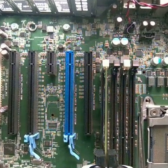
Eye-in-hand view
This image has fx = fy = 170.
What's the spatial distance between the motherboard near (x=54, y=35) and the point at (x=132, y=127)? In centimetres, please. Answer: 13.7 centimetres.
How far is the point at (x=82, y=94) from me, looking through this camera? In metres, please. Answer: 0.195 metres.
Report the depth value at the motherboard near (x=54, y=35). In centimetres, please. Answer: 20.0 centimetres.
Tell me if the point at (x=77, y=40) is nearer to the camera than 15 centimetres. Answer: No.
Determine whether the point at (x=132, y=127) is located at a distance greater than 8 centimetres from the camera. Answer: Yes.
